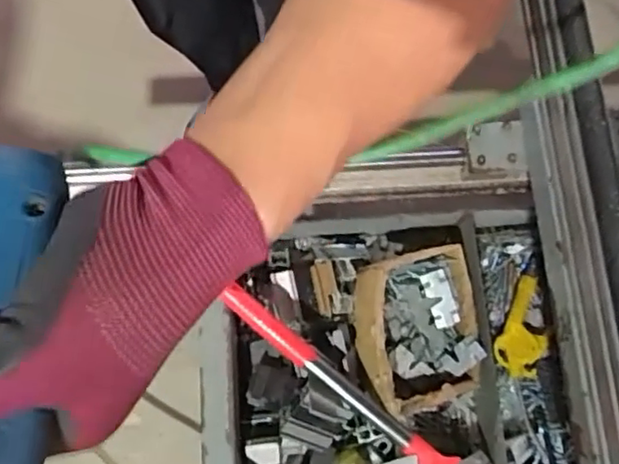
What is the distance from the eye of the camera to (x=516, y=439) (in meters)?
0.761

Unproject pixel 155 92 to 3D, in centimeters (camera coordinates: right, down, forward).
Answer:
(-35.2, -32.1, 139.8)

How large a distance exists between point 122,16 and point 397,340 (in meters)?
1.043

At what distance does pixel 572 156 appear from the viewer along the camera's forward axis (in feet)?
1.644

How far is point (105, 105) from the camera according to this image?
1.342 meters

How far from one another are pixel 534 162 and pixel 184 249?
0.439 metres

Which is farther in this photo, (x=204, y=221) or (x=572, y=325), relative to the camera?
(x=572, y=325)

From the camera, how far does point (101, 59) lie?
4.458ft

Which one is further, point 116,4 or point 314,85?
point 116,4

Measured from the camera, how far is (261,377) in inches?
28.68

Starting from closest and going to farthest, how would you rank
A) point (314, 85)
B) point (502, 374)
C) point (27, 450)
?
point (27, 450), point (314, 85), point (502, 374)

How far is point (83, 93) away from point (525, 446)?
3.635ft

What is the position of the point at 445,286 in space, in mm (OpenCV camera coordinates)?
(165, 67, 744)

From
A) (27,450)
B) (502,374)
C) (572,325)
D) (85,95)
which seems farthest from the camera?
(85,95)

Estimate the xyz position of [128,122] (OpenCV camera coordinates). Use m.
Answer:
(-0.402, -0.244, 1.356)

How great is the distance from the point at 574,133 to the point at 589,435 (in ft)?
0.811

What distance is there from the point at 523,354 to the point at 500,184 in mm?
259

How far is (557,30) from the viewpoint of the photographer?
50.8cm

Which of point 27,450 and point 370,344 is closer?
point 27,450

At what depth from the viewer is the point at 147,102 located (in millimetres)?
1392

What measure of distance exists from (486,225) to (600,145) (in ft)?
1.149

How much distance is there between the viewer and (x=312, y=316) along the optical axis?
29.43 inches

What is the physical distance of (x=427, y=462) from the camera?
681 mm
